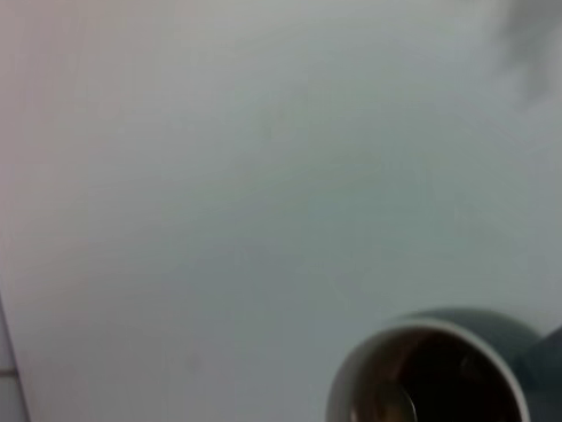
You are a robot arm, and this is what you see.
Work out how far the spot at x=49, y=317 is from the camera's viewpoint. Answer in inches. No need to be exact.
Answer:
19 in
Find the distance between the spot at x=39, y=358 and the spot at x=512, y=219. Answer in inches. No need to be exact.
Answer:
13 in
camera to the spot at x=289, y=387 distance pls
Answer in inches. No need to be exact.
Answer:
15 in
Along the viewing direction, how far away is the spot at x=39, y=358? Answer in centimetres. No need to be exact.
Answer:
48 cm
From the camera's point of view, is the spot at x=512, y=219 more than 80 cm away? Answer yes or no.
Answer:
no
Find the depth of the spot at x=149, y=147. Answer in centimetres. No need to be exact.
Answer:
46 cm
